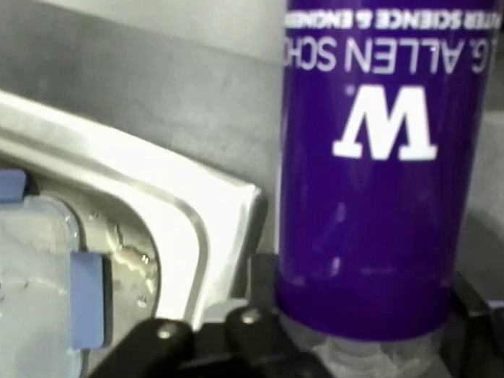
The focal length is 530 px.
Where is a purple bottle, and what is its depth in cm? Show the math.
Position in the image: (381, 208)
Edge pixels: (279, 185), (468, 191)
Apparent size = √((468 - 279)² + (191 - 185)²) = 189 px
True size ≈ 4.7 cm
Distance from the camera = focal length × true size / apparent size = 530 × 4.7 / 189 = 13.2 cm
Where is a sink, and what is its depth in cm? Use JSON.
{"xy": [222, 217], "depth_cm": 27.4}
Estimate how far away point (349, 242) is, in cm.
12.7
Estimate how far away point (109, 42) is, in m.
0.298
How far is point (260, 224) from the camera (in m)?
0.275
